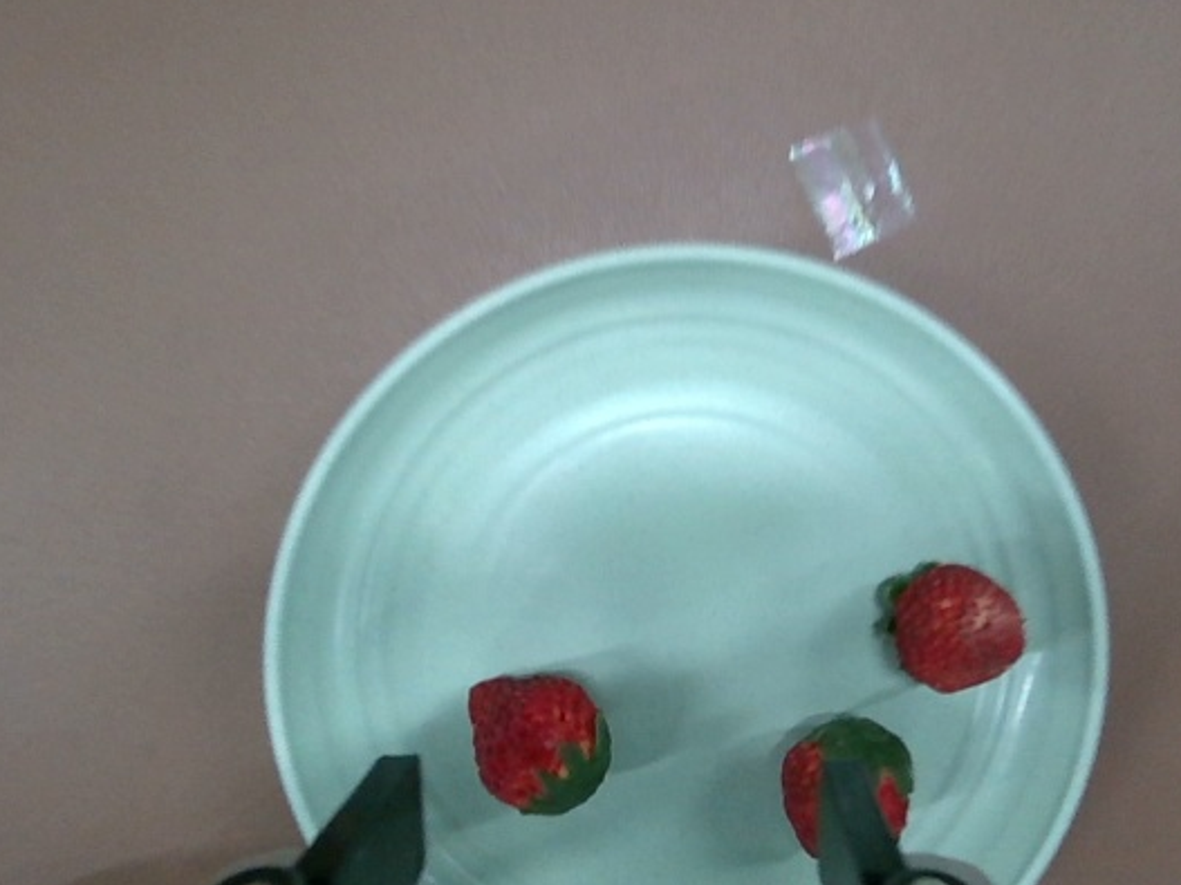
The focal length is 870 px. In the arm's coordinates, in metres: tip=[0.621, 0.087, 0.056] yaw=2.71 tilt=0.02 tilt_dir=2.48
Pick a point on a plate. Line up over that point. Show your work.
Plate: pixel (646, 476)
Where the gripper would land: (631, 681)
Offset right in the image ≈ 0.005 m
Offset up in the image ≈ 0.054 m
Image right, in the arm's axes = (cos(yaw), sin(yaw)) = (cos(2.71), sin(2.71)) = (-0.908, 0.418)
Image up, in the arm's axes = (-sin(yaw), cos(yaw)) = (-0.418, -0.908)
Move = offset right × image right + offset up × image up = 0.005 × (-0.908, 0.418) + 0.054 × (-0.418, -0.908) = (-0.027, -0.047) m
Goal = tip + move = (0.621, 0.087) + (-0.027, -0.047) = (0.594, 0.040) m
Distance to move = √((-0.027)² + (-0.047)²) = 0.054 m
Lined up before the move (within 0.02 m)? 0.054 ≥ 0.02, so no
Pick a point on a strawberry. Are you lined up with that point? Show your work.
Strawberry: pixel (541, 733)
Where the gripper would land: (631, 681)
Offset right in the image ≈ -0.021 m
Offset up in the image ≈ -0.005 m
Image right, in the arm's axes = (cos(yaw), sin(yaw)) = (cos(2.71), sin(2.71)) = (-0.908, 0.418)
Image up, in the arm's axes = (-sin(yaw), cos(yaw)) = (-0.418, -0.908)
Move = offset right × image right + offset up × image up = -0.021 × (-0.908, 0.418) + (-0.005) × (-0.418, -0.908) = (0.021, -0.004) m
Goal = tip + move = (0.621, 0.087) + (0.021, -0.004) = (0.642, 0.083) m
Distance to move = √(0.021² + (-0.004)²) = 0.021 m
Lined up (within 0.02 m)? 0.021 ≥ 0.02, so no
